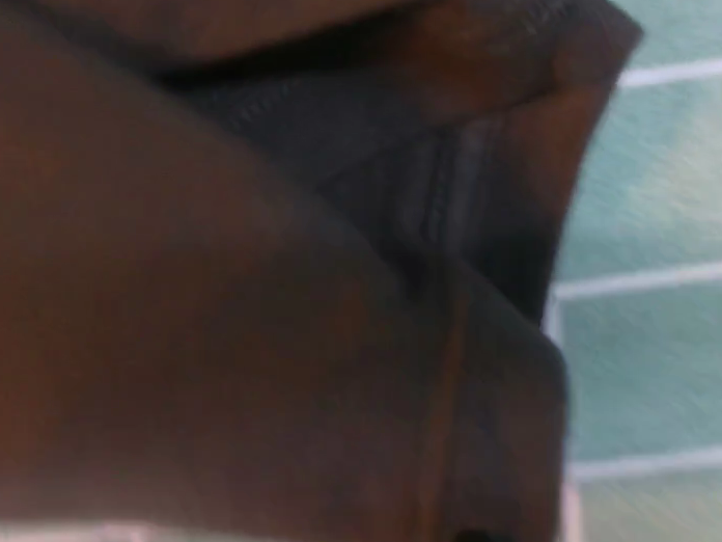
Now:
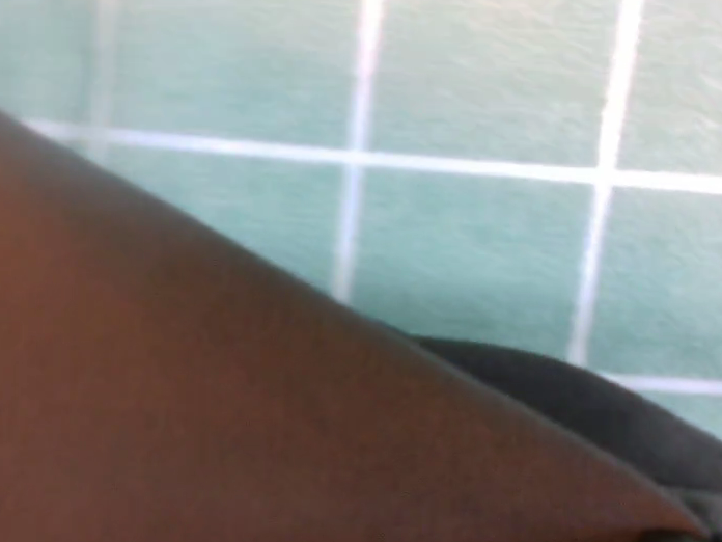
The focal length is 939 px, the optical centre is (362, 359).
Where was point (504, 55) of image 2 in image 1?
out of view
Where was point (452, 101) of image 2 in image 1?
out of view
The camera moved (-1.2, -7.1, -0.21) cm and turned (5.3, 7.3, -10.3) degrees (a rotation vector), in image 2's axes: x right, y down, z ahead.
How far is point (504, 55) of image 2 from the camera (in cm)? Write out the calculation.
In image 1: out of view, so can't triangulate
Estimated depth ≈ 16.7 cm
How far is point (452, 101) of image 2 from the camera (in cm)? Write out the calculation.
In image 1: out of view, so can't triangulate
Estimated depth ≈ 16.8 cm
